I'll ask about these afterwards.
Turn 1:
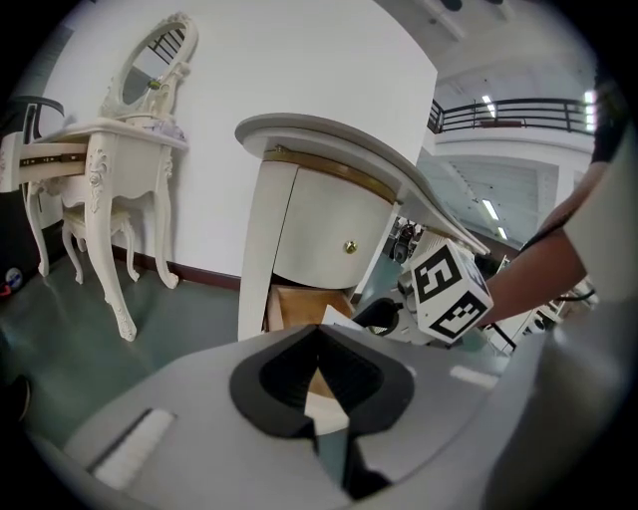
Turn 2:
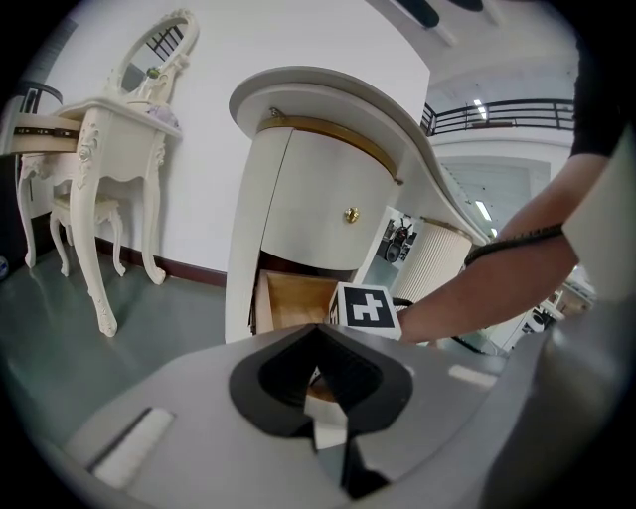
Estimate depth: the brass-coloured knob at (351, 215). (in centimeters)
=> 24.7 cm.
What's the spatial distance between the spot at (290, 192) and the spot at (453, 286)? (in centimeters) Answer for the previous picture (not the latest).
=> 27.3 cm.
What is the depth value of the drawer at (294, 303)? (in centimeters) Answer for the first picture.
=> 43.2 cm.
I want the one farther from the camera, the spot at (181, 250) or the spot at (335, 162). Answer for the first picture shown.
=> The spot at (181, 250).
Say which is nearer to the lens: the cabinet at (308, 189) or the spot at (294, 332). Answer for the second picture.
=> The spot at (294, 332).
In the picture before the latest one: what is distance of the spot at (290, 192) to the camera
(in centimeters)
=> 26.4 cm.
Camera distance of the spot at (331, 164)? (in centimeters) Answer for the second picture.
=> 21.8 cm.
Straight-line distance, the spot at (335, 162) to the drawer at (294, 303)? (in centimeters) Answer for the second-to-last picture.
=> 37.7 cm.
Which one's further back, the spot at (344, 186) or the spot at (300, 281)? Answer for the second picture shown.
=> The spot at (300, 281).
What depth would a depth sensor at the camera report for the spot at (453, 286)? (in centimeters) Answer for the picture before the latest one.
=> 10.5 cm.
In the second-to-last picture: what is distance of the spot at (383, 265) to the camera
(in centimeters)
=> 269.9 cm.
